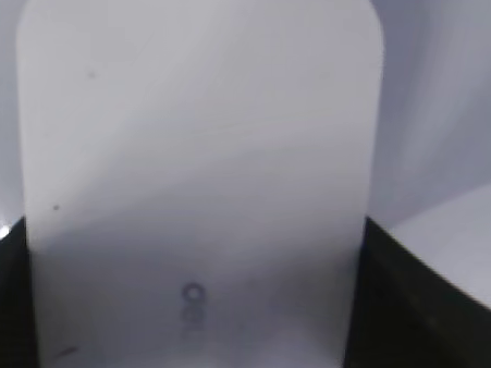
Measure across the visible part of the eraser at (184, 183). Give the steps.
Real size: about 6.0 cm
Edges: (24, 183), (369, 183)
Size in pixels = 369 - 24 = 345 px
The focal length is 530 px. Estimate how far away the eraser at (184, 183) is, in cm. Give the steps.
Depth = focal length * real size / size in pixels = 530 * 6.0 / 345 = 9.2 cm
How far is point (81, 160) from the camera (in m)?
0.09
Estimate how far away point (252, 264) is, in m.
0.10
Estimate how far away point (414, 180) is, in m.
0.12
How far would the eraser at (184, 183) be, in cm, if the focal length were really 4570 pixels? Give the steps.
Depth = focal length * real size / size in pixels = 4570 * 6.0 / 345 = 79.5 cm
